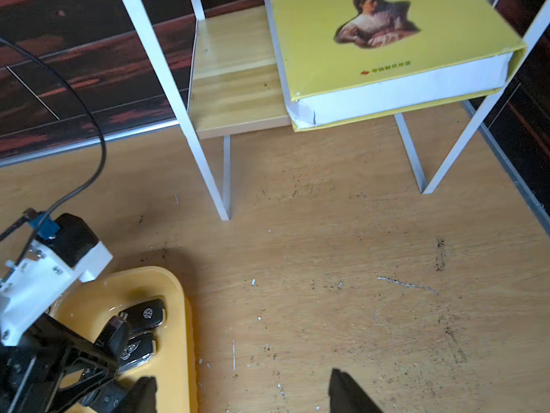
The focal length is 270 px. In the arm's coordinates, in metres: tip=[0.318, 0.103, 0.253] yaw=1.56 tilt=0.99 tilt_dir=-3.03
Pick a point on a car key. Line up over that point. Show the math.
Car key: at (145, 315)
Where the gripper would land: (277, 397)
Error right in the image ≈ -0.163 m
Error up in the image ≈ 0.083 m
Image right, in the arm's axes = (cos(yaw), sin(yaw)) = (cos(1.56), sin(1.56)) = (0.011, 1.000)
Image up, in the arm's axes = (-sin(yaw), cos(yaw)) = (-1.000, 0.011)
Move = error right · image right + error up · image up = -0.163 · (0.011, 1.000) + 0.083 · (-1.000, 0.011) = (-0.085, -0.162) m
New position = tip + move = (0.318, 0.103) + (-0.085, -0.162) = (0.233, -0.059) m
Distance to move = √((-0.085)² + (-0.162)²) = 0.183 m
Already lined up (within 0.02 m)? 0.183 ≥ 0.02, so no
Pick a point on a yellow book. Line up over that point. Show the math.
Yellow book: at (384, 52)
Where the gripper would land: (277, 397)
Error right in the image ≈ 0.114 m
Error up in the image ≈ 0.228 m
Image right, in the arm's axes = (cos(yaw), sin(yaw)) = (cos(1.56), sin(1.56)) = (0.011, 1.000)
Image up, in the arm's axes = (-sin(yaw), cos(yaw)) = (-1.000, 0.011)
Move = error right · image right + error up · image up = 0.114 · (0.011, 1.000) + 0.228 · (-1.000, 0.011) = (-0.227, 0.117) m
New position = tip + move = (0.318, 0.103) + (-0.227, 0.117) = (0.091, 0.220) m
Distance to move = √((-0.227)² + 0.117²) = 0.255 m
Already lined up (within 0.02 m)? 0.255 ≥ 0.02, so no
